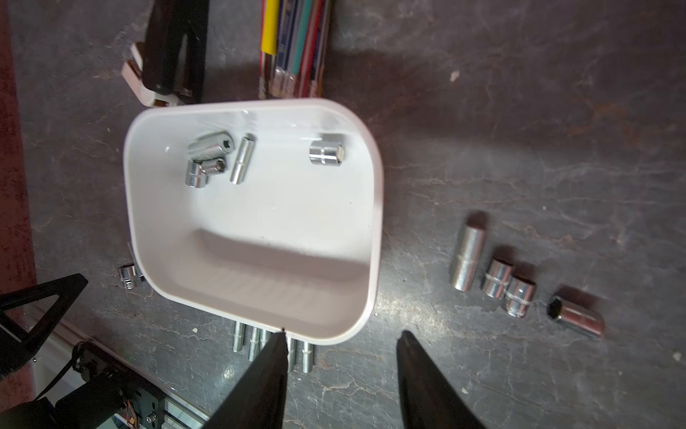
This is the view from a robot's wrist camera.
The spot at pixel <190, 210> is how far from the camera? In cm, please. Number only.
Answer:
28.2
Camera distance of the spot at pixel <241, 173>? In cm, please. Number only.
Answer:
25.8
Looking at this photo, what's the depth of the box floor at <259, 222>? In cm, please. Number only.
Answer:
26.4
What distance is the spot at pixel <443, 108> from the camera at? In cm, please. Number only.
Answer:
18.8
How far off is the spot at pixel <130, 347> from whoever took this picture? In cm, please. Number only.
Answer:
39.4
